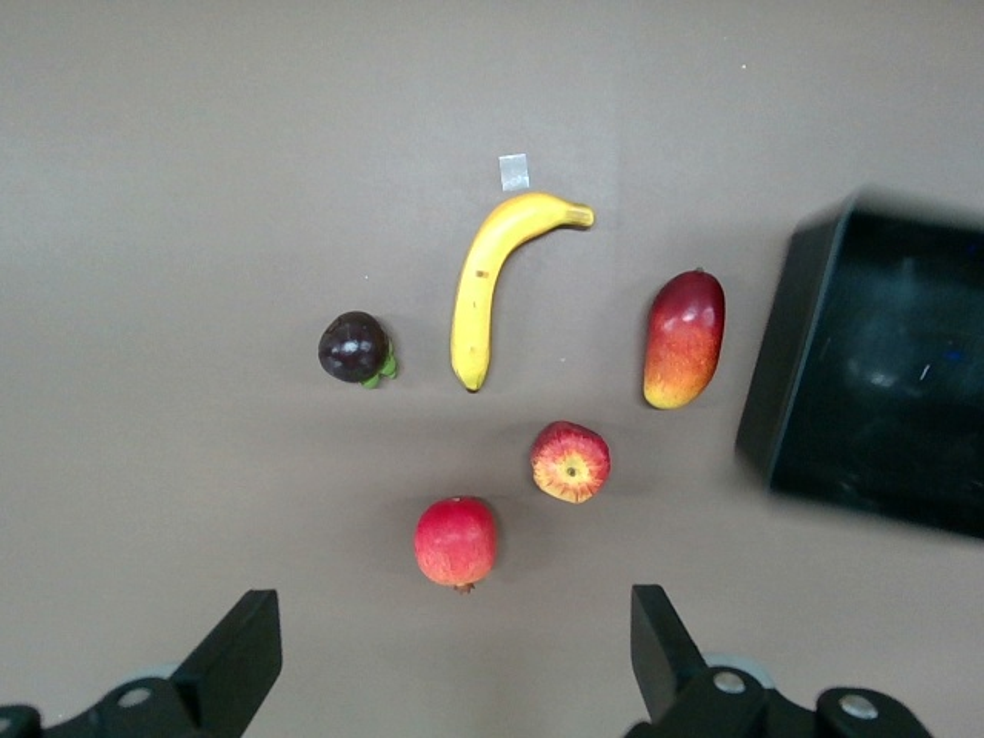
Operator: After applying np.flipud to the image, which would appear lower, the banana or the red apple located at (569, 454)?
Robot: the banana
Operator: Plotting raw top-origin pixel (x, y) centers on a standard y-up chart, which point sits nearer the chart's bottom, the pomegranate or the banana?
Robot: the banana
